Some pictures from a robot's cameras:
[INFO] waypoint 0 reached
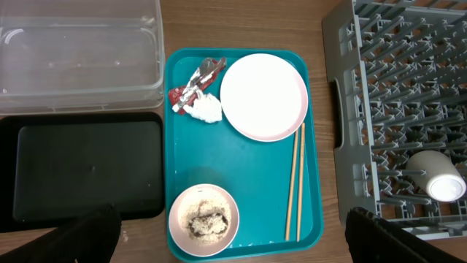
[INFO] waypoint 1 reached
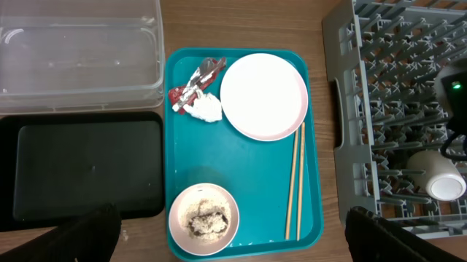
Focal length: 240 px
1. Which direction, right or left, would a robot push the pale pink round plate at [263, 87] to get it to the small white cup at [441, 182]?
right
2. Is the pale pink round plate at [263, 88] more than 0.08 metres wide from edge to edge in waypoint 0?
Yes.
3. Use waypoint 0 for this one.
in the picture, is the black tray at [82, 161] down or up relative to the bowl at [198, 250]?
up
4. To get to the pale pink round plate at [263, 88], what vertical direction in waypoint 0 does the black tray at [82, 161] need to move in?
up
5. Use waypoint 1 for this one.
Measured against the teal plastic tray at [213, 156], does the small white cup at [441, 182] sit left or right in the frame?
right
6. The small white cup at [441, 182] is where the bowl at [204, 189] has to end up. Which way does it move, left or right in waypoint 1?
right
